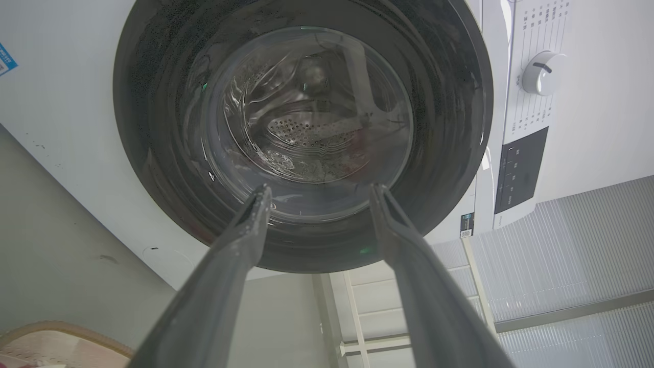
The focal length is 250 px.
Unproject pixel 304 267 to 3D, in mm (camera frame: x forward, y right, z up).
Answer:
(454, -44, -166)

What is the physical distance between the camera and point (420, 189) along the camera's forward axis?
386mm

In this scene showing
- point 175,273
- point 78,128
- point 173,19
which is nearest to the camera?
point 173,19

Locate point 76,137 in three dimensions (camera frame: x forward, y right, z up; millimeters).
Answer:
(381, -408, 63)

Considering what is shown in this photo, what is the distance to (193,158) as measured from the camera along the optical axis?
14.76 inches

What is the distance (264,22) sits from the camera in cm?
28.8

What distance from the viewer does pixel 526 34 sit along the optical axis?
0.319 metres

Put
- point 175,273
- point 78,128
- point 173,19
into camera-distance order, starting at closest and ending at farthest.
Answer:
point 173,19, point 78,128, point 175,273

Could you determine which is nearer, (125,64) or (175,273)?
(125,64)

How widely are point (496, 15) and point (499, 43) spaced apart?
0.035 metres

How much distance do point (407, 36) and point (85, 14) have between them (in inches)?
15.79

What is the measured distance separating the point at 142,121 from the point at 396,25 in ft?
1.141

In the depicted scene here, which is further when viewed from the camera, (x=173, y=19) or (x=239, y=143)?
(x=239, y=143)

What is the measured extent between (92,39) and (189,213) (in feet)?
0.894

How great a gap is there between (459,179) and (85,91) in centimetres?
55.8

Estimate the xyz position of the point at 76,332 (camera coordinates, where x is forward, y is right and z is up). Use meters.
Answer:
(0.290, -0.321, -0.200)

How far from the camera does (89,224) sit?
19.08 inches

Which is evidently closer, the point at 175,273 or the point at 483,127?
the point at 483,127

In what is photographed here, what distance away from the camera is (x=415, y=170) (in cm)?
37.8

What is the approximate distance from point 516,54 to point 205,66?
16.37 inches

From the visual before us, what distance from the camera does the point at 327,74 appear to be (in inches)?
14.32

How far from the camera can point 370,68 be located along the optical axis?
12.73 inches

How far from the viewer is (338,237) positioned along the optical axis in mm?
443
